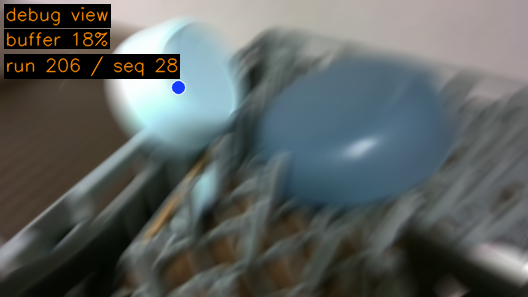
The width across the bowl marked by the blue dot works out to 4.3 inches.
